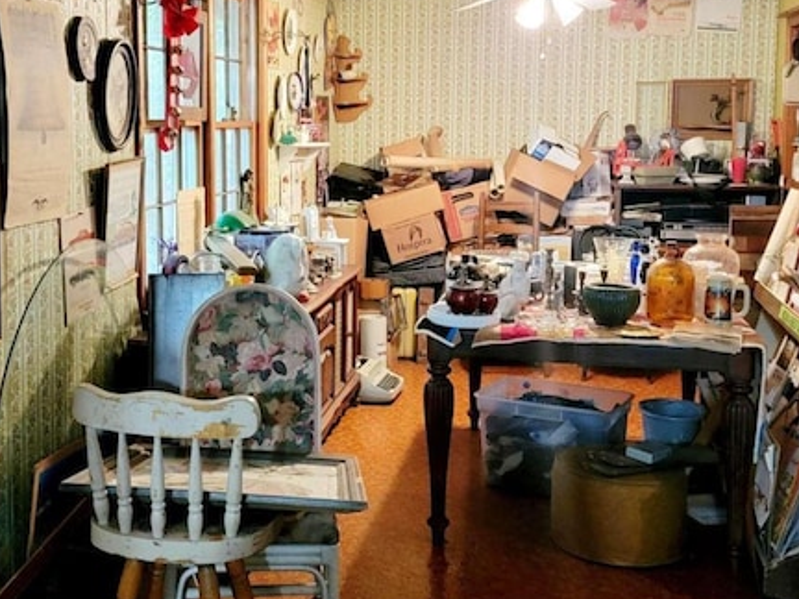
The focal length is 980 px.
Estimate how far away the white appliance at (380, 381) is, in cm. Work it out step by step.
Endpoints: (380, 356), (380, 405)
Actual span ≈ 26.3 cm
Span in the image = 405 − 356 = 49 px
Depth = focal length × actual span ÷ span in the image = 980 × 26.3 ÷ 49 = 526.0 cm
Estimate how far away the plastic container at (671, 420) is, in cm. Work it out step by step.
Endpoints: (641, 416), (704, 416)
Actual span ≈ 24.7 cm
Span in the image = 704 − 641 = 63 px
Depth = focal length × actual span ÷ span in the image = 980 × 24.7 ÷ 63 = 384.2 cm
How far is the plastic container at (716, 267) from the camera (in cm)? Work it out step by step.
Endpoints: (691, 246), (704, 319)
Actual span ≈ 29.5 cm
Span in the image = √((704 − 691)² + (319 − 246)²) = 74 px
Depth = focal length × actual span ÷ span in the image = 980 × 29.5 ÷ 74 = 390.7 cm
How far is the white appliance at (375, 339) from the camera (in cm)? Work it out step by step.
Endpoints: (372, 311), (374, 360)
Actual span ≈ 28.2 cm
Span in the image = √((374 − 372)² + (360 − 311)²) = 49 px
Depth = focal length × actual span ÷ span in the image = 980 × 28.2 ÷ 49 = 564.0 cm
